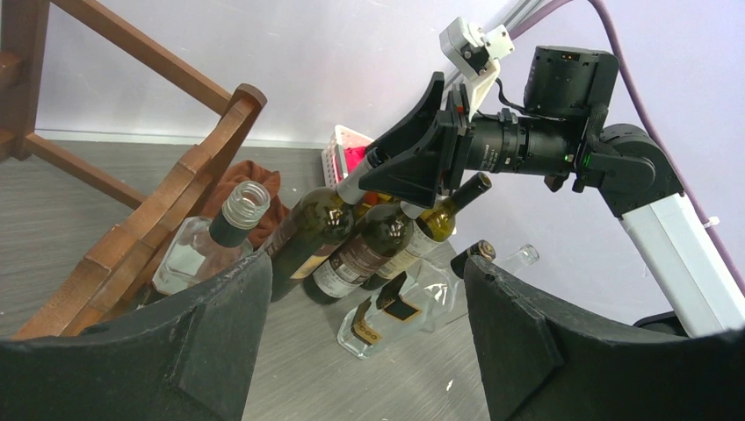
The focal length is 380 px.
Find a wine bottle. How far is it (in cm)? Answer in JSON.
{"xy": [210, 245], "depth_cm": 30.6}
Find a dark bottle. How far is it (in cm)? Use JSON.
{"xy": [314, 230], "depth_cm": 44.0}
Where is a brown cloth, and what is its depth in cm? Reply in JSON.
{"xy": [247, 170], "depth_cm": 63.4}
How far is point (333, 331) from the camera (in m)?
0.59
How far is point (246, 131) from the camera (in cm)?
39.0
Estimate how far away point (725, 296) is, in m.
0.35
